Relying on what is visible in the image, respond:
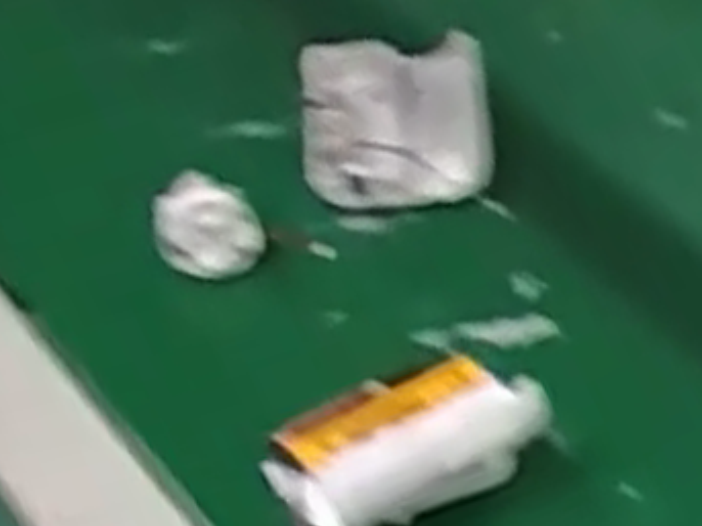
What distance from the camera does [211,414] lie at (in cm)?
66.5

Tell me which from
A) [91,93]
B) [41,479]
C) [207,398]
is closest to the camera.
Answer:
[41,479]

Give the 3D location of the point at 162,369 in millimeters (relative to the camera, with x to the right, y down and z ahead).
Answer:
(-76, 44, 677)

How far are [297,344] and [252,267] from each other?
3.5 centimetres

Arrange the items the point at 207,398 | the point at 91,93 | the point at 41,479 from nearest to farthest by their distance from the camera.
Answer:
1. the point at 41,479
2. the point at 207,398
3. the point at 91,93

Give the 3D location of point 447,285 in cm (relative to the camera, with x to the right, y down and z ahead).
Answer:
(3.8, 0.9, 63.5)

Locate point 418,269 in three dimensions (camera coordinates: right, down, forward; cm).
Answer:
(2.7, 0.2, 64.5)

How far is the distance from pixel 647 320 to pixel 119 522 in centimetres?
20.3

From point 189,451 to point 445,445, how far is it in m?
0.172

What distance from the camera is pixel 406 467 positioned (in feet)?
1.739

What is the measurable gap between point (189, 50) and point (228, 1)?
4.2 centimetres

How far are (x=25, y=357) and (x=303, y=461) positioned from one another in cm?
13.1

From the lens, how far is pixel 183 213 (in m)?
0.637

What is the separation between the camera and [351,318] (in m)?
0.630

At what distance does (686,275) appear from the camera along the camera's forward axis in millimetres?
605

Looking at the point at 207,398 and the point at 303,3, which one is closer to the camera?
the point at 207,398

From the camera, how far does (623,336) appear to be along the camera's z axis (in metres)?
0.601

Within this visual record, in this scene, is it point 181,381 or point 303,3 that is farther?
point 303,3

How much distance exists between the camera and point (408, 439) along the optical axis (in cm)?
53.6

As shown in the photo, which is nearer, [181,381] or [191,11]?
[181,381]

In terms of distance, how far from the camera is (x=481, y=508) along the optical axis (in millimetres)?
546

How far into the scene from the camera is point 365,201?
0.661m

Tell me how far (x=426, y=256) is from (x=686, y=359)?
11.6cm
